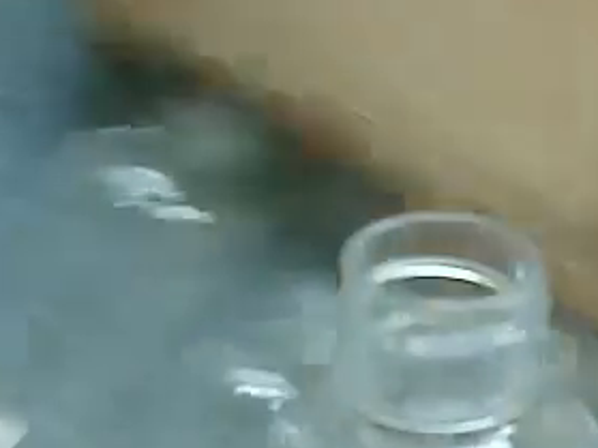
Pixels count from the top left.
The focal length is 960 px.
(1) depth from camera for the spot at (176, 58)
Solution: approx. 23.3 cm
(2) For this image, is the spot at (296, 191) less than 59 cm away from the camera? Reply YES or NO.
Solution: YES
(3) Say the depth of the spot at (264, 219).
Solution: approx. 23.8 cm
